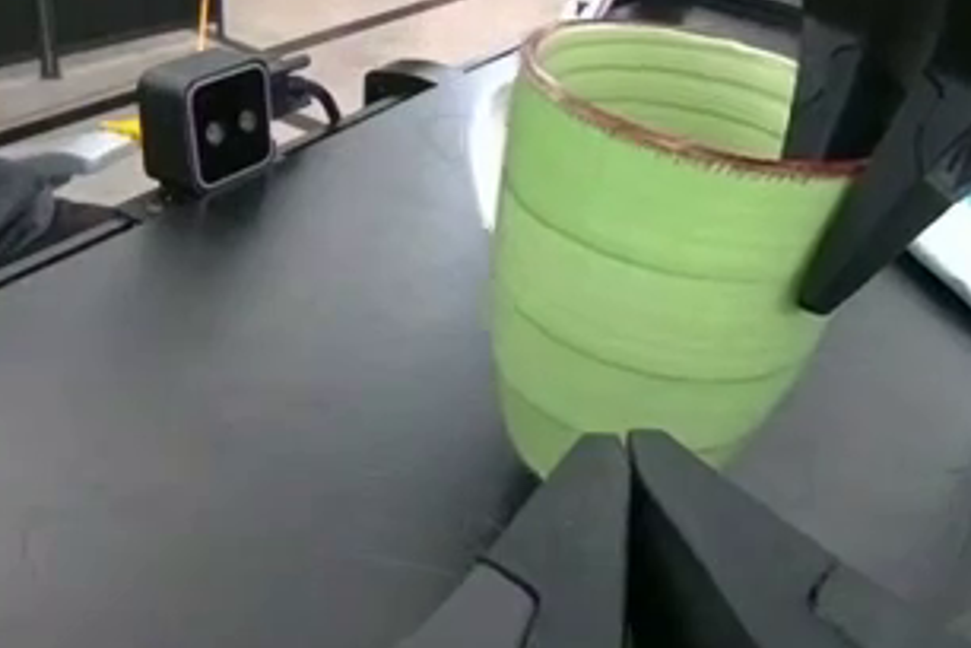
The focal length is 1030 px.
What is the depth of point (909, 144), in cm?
20.7
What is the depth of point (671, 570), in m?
0.078
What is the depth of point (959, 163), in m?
0.210
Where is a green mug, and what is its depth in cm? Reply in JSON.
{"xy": [658, 230], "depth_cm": 22.1}
